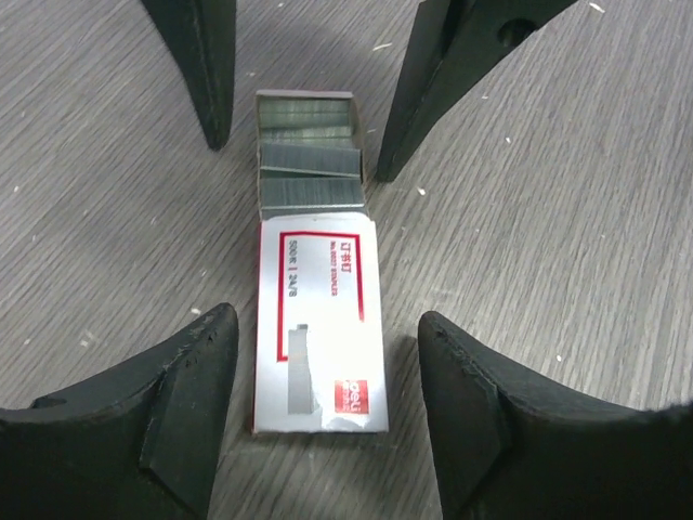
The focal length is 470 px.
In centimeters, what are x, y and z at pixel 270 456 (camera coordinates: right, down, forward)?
(-2.3, 5.8, 13.6)

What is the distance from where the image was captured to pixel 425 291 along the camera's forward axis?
166mm

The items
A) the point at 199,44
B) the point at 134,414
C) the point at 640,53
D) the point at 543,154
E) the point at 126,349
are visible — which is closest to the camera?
the point at 134,414

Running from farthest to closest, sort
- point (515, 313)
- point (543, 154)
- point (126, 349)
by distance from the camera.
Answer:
point (543, 154) → point (515, 313) → point (126, 349)

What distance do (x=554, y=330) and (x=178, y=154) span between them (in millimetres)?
152

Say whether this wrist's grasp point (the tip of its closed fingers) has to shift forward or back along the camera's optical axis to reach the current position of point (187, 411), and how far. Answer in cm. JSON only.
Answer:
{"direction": "back", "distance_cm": 5.3}

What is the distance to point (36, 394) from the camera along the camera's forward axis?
0.436ft

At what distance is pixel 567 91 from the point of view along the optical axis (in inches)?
8.65

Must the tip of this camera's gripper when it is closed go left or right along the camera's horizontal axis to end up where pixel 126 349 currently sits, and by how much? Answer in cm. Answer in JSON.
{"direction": "left", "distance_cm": 6.1}

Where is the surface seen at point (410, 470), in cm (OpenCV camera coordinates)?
(1.9, 6.3, 14.1)

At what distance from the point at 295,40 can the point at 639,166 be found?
0.528ft

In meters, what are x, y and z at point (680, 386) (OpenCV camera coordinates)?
(0.117, 0.044, 0.166)

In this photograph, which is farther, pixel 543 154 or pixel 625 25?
pixel 625 25

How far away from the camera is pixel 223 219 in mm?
165

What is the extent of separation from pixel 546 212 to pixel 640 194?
1.85 inches

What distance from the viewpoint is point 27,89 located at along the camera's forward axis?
0.575 ft

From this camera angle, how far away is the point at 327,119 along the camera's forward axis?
0.190 meters

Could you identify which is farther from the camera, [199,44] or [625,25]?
[625,25]

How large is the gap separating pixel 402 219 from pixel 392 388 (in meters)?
0.063

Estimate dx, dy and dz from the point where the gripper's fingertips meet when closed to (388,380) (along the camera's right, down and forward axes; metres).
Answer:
(0.020, 0.020, 0.001)

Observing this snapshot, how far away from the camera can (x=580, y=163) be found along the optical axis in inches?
7.97

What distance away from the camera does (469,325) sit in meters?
0.163

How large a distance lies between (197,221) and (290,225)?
0.035 metres

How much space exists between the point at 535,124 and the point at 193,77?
0.148 metres

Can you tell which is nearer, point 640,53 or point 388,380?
point 388,380

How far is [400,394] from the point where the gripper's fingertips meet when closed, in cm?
3.4

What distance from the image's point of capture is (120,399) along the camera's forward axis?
0.074 m
